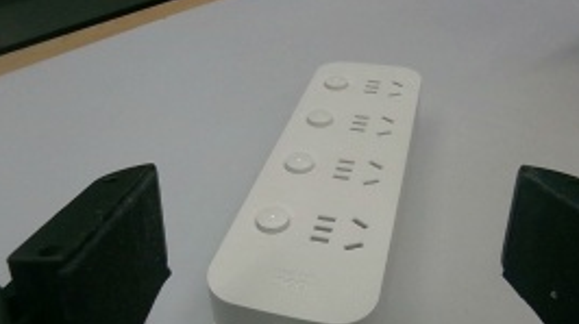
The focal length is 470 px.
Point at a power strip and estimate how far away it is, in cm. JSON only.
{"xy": [297, 268], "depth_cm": 18.9}
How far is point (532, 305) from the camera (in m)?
0.100
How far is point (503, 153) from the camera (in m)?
0.284
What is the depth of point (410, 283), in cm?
21.5
